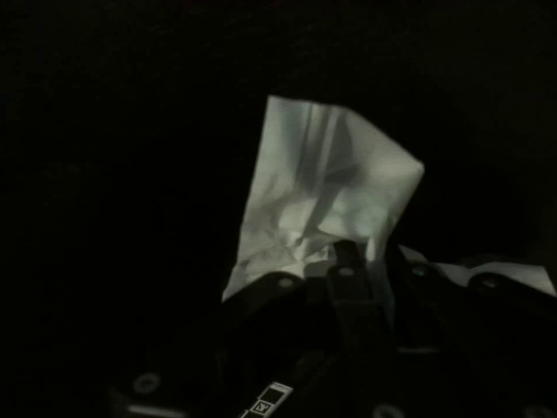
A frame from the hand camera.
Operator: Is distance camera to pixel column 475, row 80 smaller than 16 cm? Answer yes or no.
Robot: no
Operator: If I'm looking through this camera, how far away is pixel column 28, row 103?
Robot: The distance from the camera to pixel column 28, row 103 is 23.6 cm.
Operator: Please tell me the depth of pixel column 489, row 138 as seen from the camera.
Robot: From the viewpoint of this photo, pixel column 489, row 138 is 23.2 cm away.
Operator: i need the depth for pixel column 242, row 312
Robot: The distance from the camera to pixel column 242, row 312 is 10.7 cm.
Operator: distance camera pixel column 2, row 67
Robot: Pixel column 2, row 67 appears at a camera distance of 22.3 cm.
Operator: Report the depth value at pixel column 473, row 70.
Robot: The picture puts pixel column 473, row 70 at a depth of 20.7 cm.
